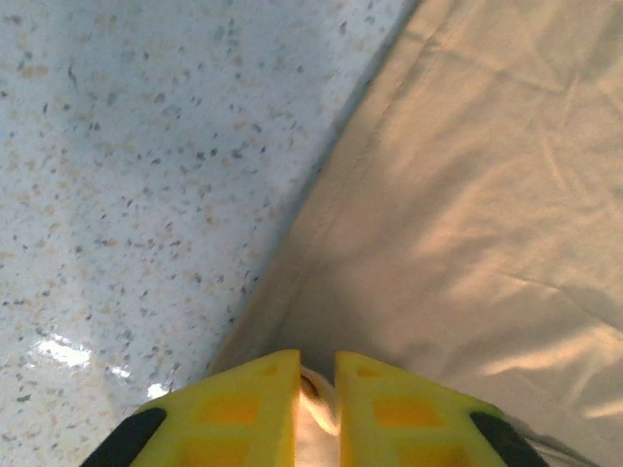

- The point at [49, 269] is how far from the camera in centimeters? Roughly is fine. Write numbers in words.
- thirteen centimetres
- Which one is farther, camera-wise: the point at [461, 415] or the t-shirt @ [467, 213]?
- the t-shirt @ [467, 213]
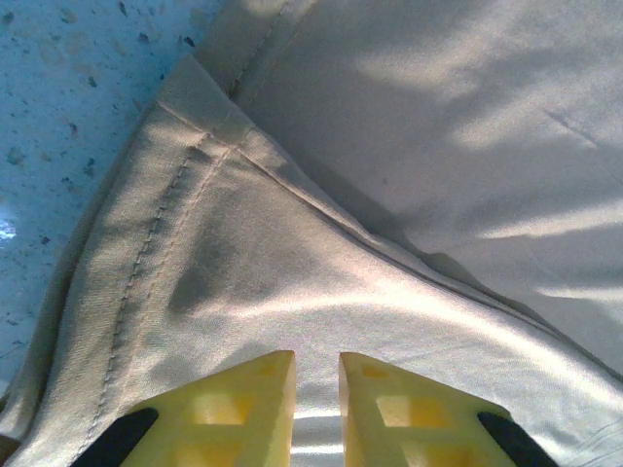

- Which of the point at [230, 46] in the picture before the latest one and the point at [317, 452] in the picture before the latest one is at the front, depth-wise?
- the point at [230, 46] in the picture before the latest one
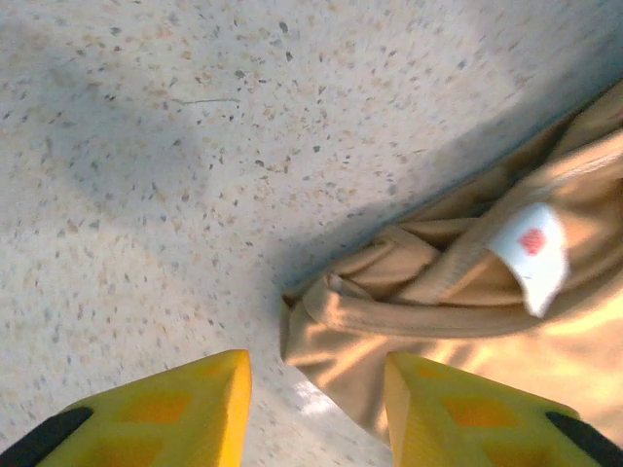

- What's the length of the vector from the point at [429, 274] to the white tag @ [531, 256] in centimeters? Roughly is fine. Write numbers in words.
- four centimetres
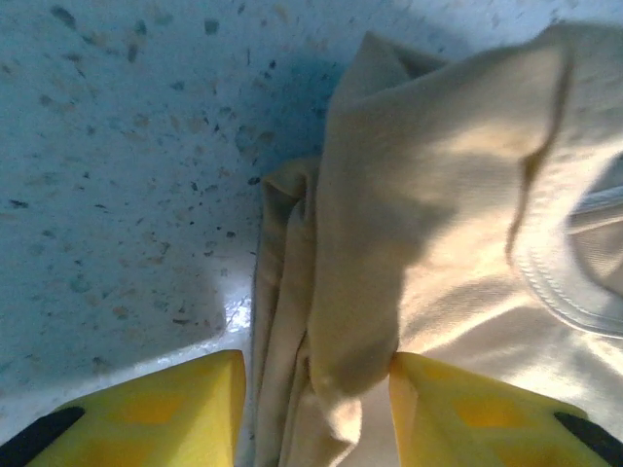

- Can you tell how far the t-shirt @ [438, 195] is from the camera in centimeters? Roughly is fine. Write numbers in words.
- seven centimetres
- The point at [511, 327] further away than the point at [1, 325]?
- yes
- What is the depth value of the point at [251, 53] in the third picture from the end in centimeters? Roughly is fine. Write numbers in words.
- nine centimetres
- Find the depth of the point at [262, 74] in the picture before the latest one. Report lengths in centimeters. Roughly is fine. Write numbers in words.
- sixteen centimetres
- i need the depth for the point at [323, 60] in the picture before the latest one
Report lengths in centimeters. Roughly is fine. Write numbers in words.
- sixteen centimetres
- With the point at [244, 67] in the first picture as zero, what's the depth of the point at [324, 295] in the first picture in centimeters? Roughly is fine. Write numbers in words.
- two centimetres
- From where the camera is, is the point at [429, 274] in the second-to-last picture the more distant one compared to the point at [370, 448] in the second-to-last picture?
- no
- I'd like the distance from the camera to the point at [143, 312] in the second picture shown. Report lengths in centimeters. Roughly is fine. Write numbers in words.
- ten centimetres
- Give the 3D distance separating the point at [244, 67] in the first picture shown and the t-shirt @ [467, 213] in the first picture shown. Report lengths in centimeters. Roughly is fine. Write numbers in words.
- ten centimetres
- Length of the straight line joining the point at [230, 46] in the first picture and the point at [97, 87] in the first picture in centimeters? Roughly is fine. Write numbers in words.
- four centimetres
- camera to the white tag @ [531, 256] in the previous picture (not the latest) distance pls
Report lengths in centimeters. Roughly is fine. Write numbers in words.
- fourteen centimetres
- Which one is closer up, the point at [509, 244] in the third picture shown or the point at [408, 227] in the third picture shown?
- the point at [509, 244] in the third picture shown
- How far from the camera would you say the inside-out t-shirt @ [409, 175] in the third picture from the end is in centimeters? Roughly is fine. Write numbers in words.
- eleven centimetres
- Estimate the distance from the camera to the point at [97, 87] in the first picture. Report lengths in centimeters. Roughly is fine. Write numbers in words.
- twelve centimetres
